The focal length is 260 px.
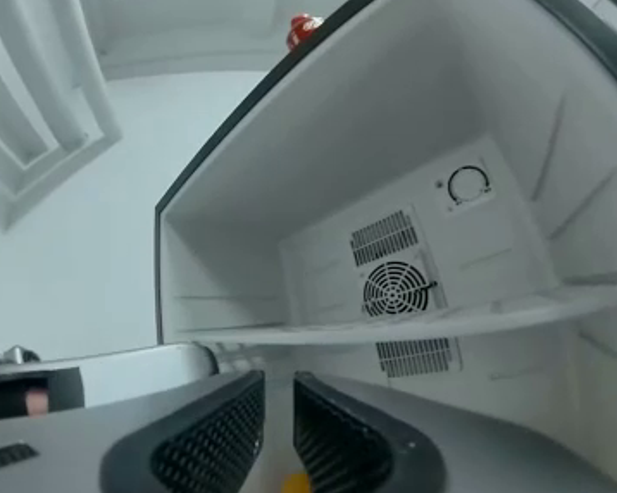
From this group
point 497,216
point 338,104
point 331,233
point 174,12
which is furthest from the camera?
point 174,12

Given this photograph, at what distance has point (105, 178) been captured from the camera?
936mm

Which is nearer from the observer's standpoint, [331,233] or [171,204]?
[171,204]

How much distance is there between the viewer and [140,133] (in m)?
1.070

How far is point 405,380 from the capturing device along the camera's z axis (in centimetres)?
29.8

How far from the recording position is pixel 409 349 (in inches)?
11.97

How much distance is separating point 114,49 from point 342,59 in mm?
2472

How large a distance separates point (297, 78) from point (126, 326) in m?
0.906

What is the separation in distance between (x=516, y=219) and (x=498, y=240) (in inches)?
1.13

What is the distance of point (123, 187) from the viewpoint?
0.939 m

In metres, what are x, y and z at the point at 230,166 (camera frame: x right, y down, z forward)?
(-0.076, -0.080, 0.243)

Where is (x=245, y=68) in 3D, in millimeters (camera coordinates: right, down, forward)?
(-438, -1323, 1670)

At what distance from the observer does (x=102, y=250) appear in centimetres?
81.2

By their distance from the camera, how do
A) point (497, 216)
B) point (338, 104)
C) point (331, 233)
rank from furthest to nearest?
point (331, 233) > point (497, 216) > point (338, 104)

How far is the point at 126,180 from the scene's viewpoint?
95.3cm

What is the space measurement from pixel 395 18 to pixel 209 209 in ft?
0.893

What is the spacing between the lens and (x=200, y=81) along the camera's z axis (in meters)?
1.320

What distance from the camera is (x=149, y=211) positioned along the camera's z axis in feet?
3.019

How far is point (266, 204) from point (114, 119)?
3.662 ft

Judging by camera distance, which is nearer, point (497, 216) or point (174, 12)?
point (497, 216)

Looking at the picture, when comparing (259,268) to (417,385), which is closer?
(417,385)

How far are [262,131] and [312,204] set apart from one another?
151 millimetres

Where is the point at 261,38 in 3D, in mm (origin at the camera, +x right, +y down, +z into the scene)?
(-359, -1751, 1829)
